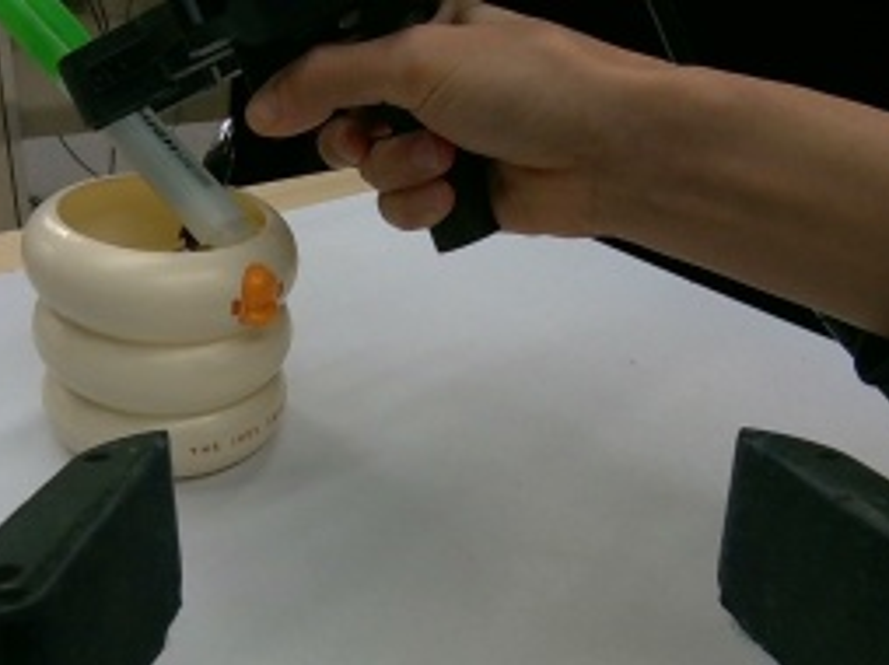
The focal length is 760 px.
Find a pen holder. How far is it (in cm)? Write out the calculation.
Pixel: (162, 327)
Endpoints: (36, 317), (288, 337)
Apparent size = √((288 - 36)² + (337 - 317)²) = 253 px
Physical size ≈ 9.5 cm
Depth = focal length × physical size / apparent size = 760 × 9.5 / 253 = 28.5 cm
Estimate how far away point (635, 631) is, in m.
0.285
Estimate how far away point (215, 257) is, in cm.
26.6
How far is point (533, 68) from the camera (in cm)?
21.9
